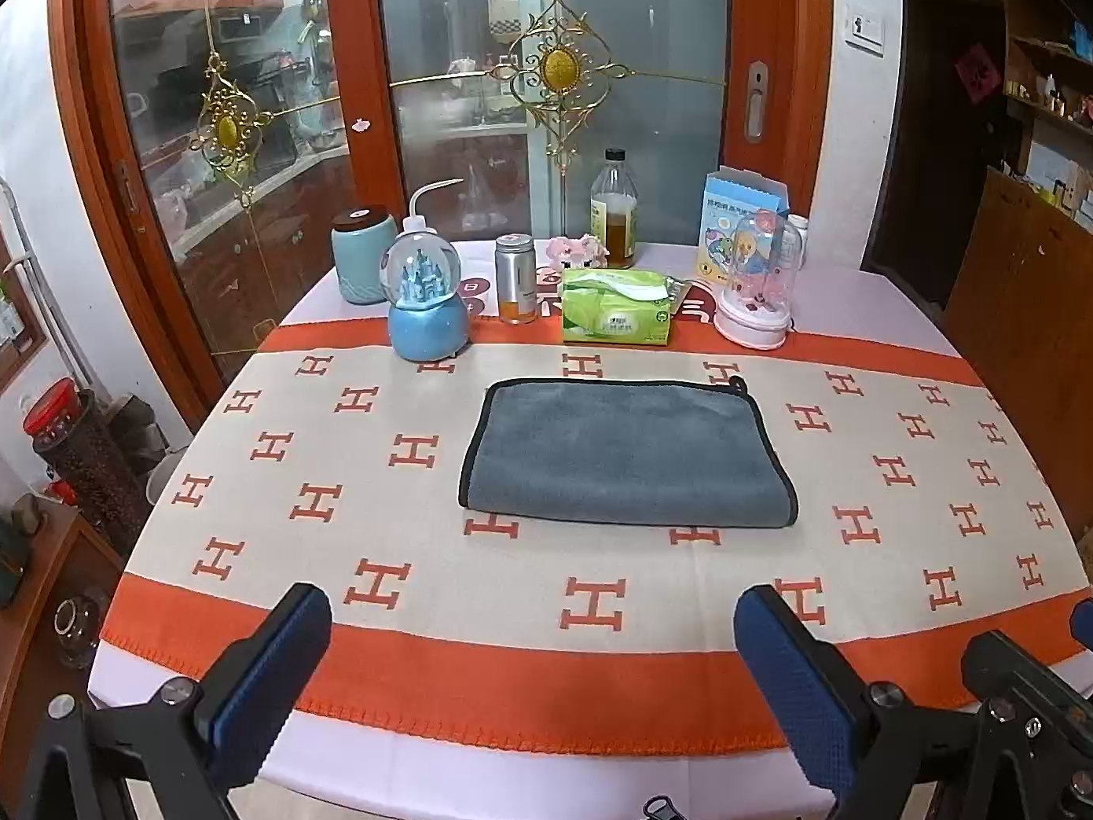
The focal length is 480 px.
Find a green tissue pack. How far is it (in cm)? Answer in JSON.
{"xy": [610, 307], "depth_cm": 55.8}
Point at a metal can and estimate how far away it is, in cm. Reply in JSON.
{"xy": [515, 251], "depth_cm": 57.2}
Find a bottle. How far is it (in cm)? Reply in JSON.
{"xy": [615, 197], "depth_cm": 66.9}
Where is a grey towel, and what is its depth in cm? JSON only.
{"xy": [629, 453], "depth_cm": 45.0}
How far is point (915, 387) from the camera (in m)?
0.527
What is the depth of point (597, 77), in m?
0.653
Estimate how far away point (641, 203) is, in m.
0.840
